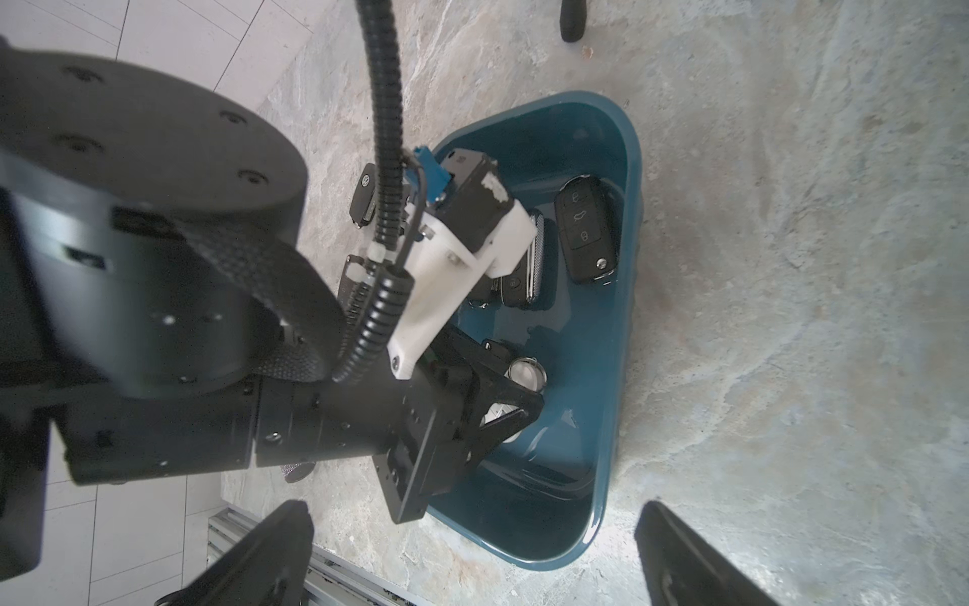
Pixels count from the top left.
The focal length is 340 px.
Approach-axis distance from fingertips to the black flip key @ (361, 205), please. A rough figure will do. Answer: 354 mm
Approach-axis distance from fingertips to the black car key @ (583, 232), please. A rough figure will do. Answer: 161 mm
State whether the black car key @ (583, 232) appears left or right of the gripper. Answer: right
Tell me whether the black flip key @ (361, 205) sits left of the fingers. Answer yes or no. Answer: yes
